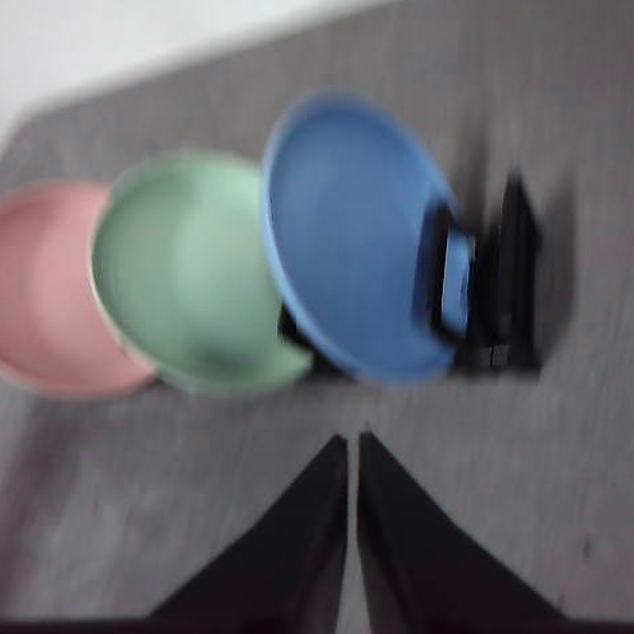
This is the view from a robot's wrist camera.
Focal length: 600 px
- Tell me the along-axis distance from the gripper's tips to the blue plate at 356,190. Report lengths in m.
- Around 0.306 meters forward.
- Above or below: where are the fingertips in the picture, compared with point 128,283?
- In the picture, the fingertips are below point 128,283.
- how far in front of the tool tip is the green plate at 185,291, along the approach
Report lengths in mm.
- The green plate at 185,291: 345 millimeters.
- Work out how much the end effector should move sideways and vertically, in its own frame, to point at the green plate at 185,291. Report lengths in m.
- The gripper should go 0.130 meters left and 0.087 meters down.
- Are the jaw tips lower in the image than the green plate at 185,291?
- Yes.
